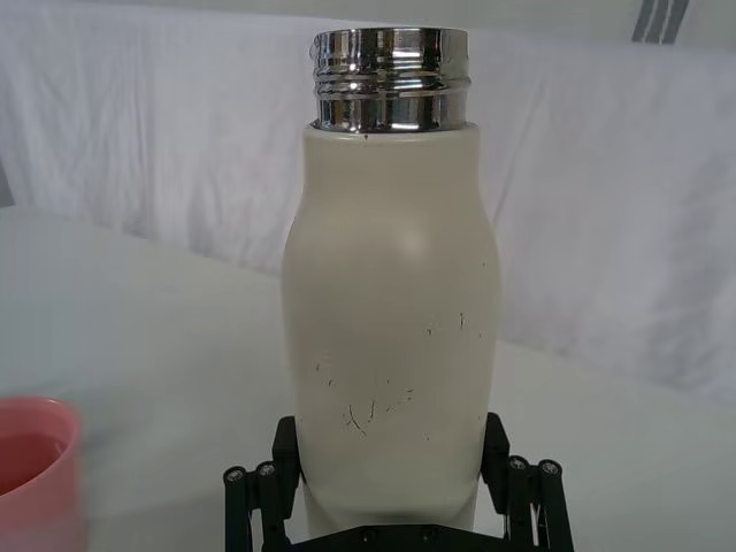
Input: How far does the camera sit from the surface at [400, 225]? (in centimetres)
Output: around 11.2 cm
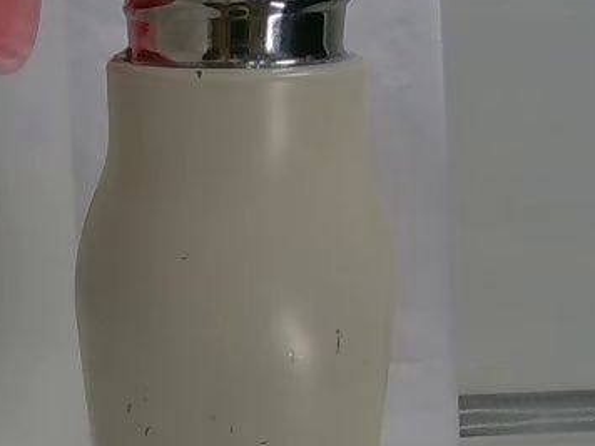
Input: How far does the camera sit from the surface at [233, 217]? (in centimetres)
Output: around 11.5 cm
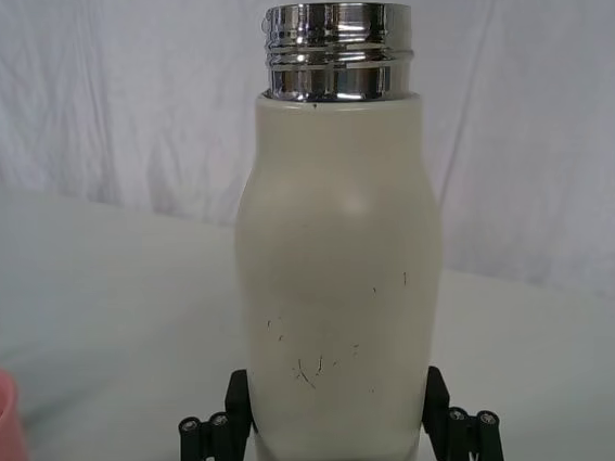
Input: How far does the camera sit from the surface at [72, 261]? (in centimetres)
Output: around 50.2 cm
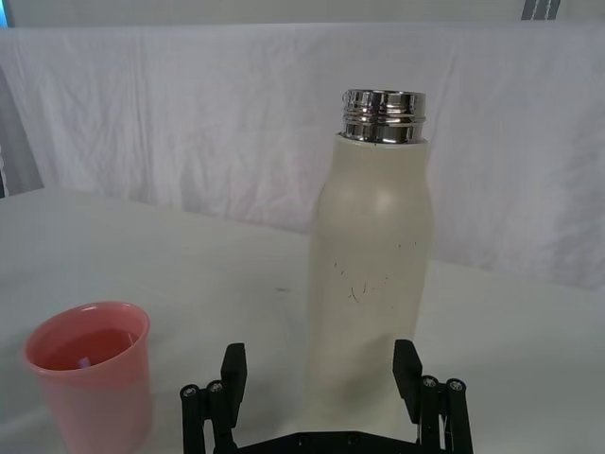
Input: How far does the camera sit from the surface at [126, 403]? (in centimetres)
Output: around 22.2 cm
